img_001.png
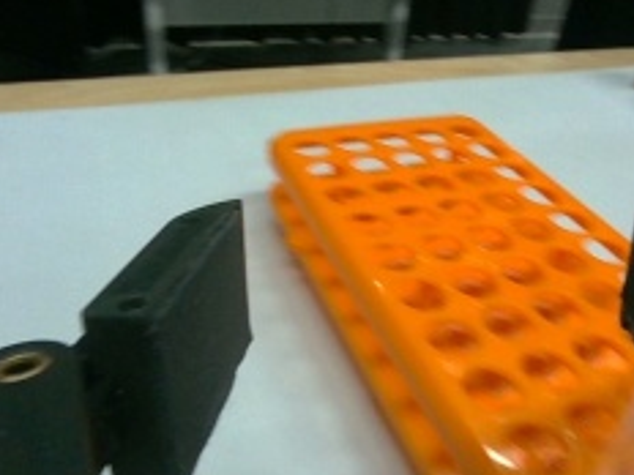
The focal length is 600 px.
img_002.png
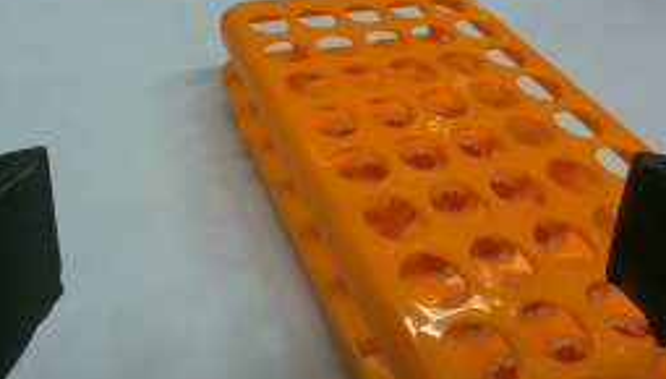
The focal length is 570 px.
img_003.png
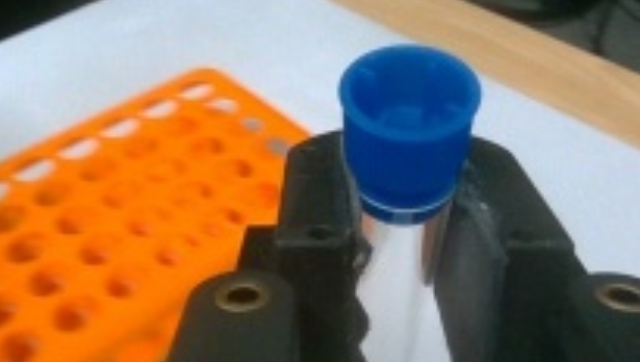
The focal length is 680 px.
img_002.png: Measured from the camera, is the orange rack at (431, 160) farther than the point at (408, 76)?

No.

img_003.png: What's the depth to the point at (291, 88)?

Approx. 43.5 cm.

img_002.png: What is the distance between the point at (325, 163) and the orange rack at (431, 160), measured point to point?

Approx. 3.9 cm.

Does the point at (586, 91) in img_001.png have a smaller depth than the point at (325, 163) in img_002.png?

No.

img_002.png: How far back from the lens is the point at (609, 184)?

Approx. 19.3 cm.

